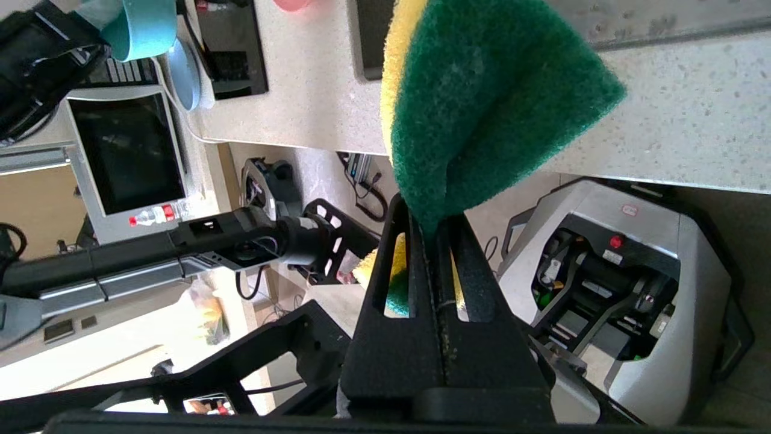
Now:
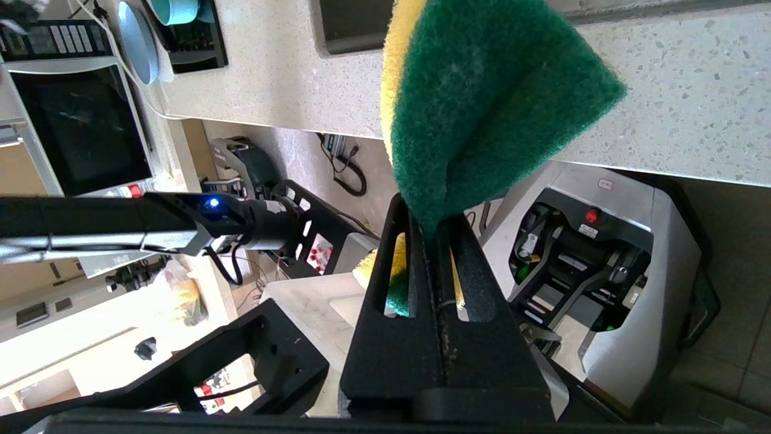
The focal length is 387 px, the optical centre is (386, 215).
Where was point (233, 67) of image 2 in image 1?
[273, 93]
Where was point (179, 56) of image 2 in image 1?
[221, 85]
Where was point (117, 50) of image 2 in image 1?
[162, 80]
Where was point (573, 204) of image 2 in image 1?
[597, 229]
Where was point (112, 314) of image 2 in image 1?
[138, 332]
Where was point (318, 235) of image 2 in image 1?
[347, 251]
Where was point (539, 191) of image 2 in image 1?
[562, 217]
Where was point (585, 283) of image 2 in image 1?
[610, 309]
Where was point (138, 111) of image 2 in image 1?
[177, 135]
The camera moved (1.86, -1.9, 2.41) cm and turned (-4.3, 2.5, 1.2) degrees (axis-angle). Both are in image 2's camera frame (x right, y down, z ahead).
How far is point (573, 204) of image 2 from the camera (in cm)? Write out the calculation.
Match in image 1: (597, 229)
Lens distortion: small
With the camera's turn undone = (597, 229) rotated by (4.3, -2.5, -1.2) degrees = (576, 196)
Disparity in y = 196 - 204 = -8 px, too small to triangulate
Estimated depth: about 95.4 cm
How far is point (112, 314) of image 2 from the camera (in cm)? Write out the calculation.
Match in image 1: (138, 332)
Lens distortion: small
With the camera's turn undone = (138, 332) rotated by (4.3, -2.5, -1.2) degrees = (121, 309)
Disparity in x = 121 - 112 = 9 px, too small to triangulate
Estimated depth: about 291.5 cm
